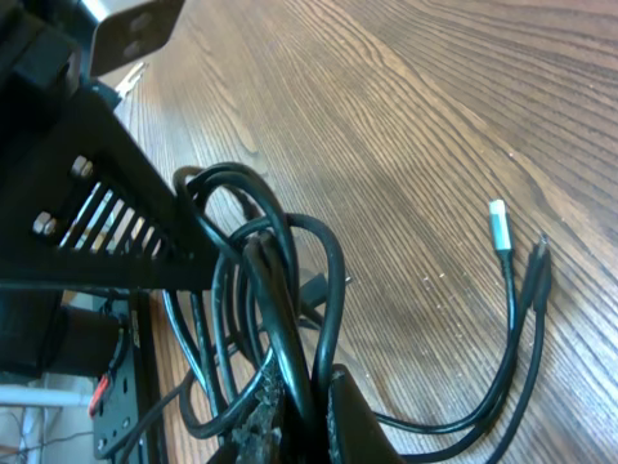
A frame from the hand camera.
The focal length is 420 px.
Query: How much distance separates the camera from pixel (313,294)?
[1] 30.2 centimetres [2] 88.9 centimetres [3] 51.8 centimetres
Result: [1]
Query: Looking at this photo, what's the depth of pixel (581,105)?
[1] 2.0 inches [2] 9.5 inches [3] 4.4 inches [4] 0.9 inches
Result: [2]
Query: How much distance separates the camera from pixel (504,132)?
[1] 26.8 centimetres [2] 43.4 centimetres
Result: [1]
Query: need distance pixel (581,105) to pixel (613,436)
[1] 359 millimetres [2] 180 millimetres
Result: [2]
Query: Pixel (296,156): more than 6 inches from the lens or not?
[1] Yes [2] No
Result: [1]
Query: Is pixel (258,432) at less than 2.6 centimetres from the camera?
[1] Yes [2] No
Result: [2]
